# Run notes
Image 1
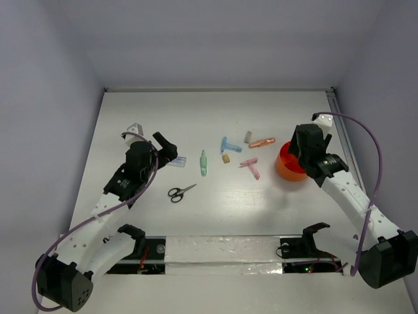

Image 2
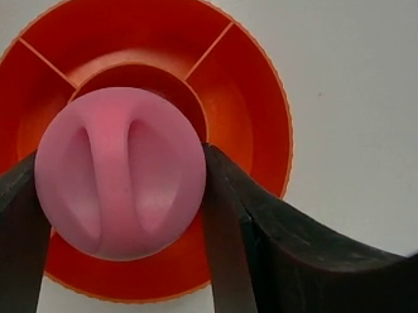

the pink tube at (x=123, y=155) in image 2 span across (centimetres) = 4
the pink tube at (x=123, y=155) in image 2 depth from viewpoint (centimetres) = 12
